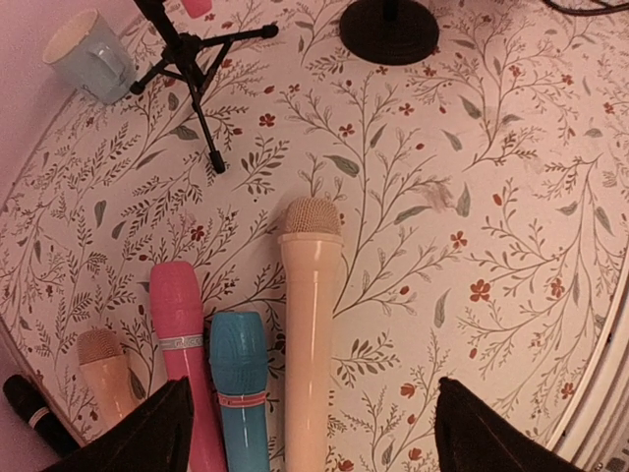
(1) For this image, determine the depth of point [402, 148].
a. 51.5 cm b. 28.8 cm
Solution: b. 28.8 cm
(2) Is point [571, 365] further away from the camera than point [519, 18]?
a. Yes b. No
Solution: b. No
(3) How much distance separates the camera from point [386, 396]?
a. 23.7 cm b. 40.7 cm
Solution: a. 23.7 cm
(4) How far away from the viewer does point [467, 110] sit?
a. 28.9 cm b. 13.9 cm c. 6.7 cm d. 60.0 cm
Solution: a. 28.9 cm
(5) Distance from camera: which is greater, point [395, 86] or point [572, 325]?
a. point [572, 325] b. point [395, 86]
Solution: b. point [395, 86]
